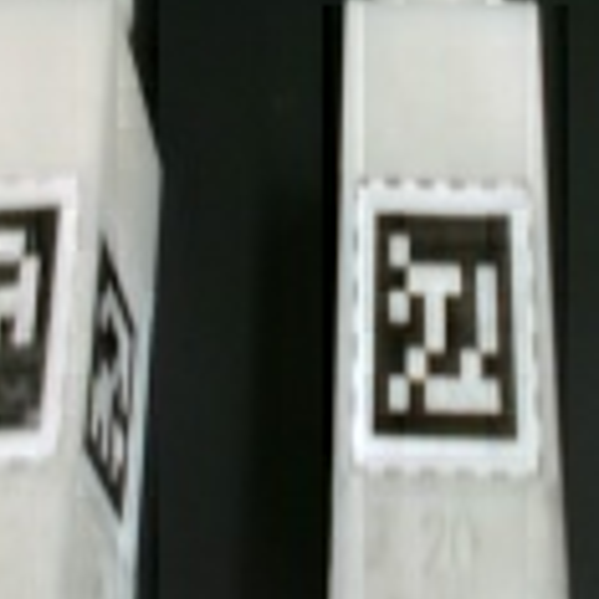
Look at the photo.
Which one is farther, camera-wise: point column 524, row 202 or point column 268, row 156?
Answer:
point column 268, row 156
I need to know: is point column 325, row 156 nearer the camera than point column 504, row 74 is? Yes or no?
Answer:
no
Camera distance of point column 360, row 273 in millimetres? Roughly is fine.
Answer:
114 millimeters
Quick one: depth of point column 509, row 330 in millimetres? Roughly is fine.
Answer:
110 millimeters
How far into the scene is point column 478, row 171, counting from the camera in millimetres? Roughly is fine.
Answer:
117 millimeters
